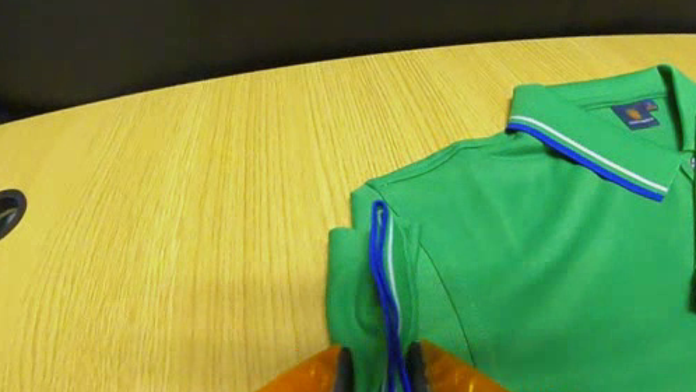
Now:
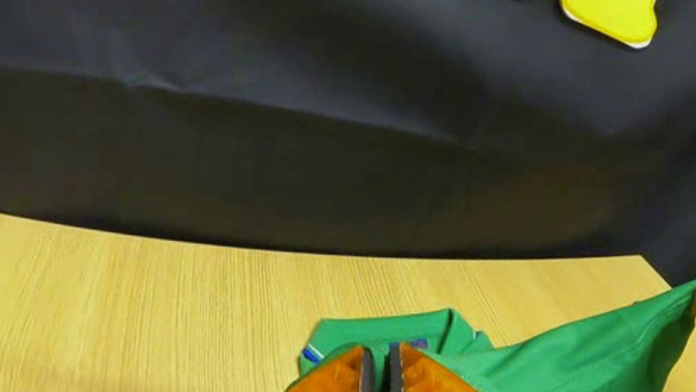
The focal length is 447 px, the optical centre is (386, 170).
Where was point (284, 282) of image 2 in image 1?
[446, 72]
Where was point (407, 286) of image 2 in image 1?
[595, 58]
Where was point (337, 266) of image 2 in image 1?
[507, 58]
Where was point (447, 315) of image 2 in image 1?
[662, 72]
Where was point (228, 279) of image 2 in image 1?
[379, 85]
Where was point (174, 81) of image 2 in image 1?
out of view
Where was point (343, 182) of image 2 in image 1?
out of view
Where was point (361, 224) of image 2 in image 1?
[518, 1]
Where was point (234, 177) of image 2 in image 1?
out of view
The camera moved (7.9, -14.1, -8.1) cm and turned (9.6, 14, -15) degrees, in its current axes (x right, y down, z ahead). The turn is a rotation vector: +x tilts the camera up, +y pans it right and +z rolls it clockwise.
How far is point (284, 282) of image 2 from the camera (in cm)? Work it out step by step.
Match in image 1: (446, 72)
Lens distortion: too large to triangulate
Depth ≈ 41.2 cm
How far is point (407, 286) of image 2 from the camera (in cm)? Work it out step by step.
Match in image 1: (595, 58)
Lens distortion: too large to triangulate
Depth ≈ 46.0 cm
